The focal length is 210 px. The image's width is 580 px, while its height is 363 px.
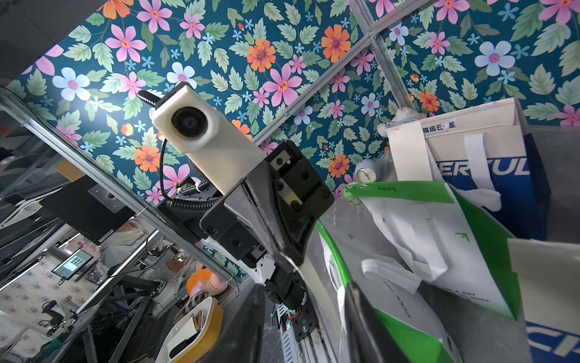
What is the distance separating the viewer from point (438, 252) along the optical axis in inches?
11.31

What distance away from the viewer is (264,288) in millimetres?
569

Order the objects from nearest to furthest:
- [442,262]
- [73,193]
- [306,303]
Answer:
[442,262] → [306,303] → [73,193]

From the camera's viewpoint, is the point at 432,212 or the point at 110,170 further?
the point at 110,170

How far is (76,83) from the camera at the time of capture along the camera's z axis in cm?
66.1

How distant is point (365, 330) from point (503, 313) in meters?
0.433

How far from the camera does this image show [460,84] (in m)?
0.593

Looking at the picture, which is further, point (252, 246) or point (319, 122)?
point (319, 122)

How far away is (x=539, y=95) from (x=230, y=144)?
712 mm

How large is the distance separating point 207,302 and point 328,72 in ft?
3.159

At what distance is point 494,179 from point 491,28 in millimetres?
377

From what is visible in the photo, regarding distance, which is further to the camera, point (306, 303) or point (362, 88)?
point (362, 88)

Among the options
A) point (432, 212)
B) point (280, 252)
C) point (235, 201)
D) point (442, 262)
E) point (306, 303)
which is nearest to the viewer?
point (280, 252)

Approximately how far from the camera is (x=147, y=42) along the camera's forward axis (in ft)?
2.155

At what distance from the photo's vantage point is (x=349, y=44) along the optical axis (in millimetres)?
751

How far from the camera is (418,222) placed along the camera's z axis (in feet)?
0.949

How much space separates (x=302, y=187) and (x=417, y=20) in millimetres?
688

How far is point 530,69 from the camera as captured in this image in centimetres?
43.3

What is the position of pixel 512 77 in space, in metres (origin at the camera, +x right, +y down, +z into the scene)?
(0.547, -0.238, 0.471)

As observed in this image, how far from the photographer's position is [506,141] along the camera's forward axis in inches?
11.06

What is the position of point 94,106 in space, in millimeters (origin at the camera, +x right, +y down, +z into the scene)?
(-632, -227, 687)

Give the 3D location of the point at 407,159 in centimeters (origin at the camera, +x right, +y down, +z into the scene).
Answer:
(23.7, -4.2, 40.1)

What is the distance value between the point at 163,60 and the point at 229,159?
2.325ft
